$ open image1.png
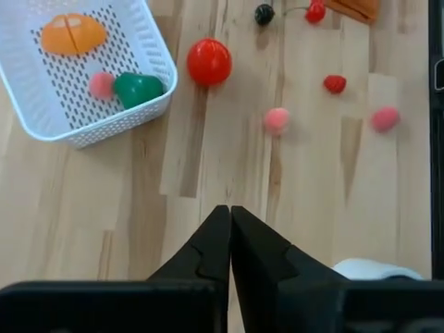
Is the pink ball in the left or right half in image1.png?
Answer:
left
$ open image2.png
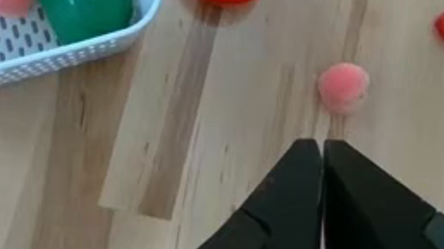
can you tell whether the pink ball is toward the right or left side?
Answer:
right
